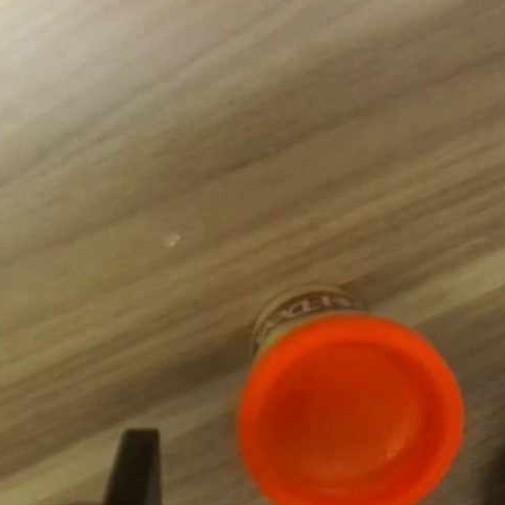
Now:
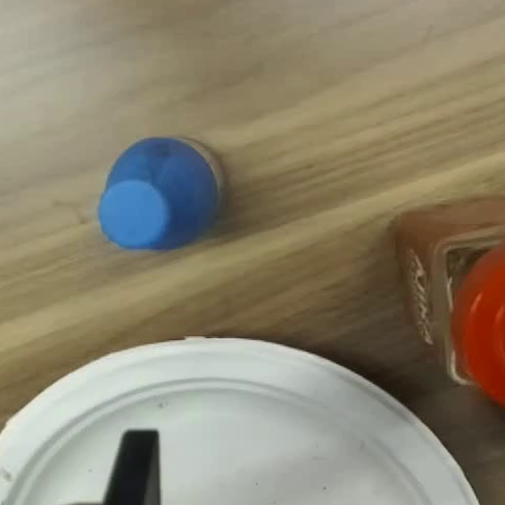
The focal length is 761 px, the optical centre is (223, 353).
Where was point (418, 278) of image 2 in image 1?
out of view
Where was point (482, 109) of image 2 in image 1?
out of view
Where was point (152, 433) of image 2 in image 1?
on the gripper
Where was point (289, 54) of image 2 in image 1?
out of view
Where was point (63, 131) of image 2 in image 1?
out of view
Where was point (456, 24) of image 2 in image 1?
out of view
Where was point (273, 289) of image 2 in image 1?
out of view
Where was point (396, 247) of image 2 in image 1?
out of view
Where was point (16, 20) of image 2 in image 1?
out of view
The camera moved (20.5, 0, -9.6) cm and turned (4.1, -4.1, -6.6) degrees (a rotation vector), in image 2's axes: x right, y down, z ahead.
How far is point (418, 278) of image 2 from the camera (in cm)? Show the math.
Same point in image 1: out of view, so can't triangulate
Depth: about 24.3 cm
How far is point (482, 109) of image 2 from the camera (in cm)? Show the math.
Same point in image 1: out of view, so can't triangulate
Depth: about 26.8 cm
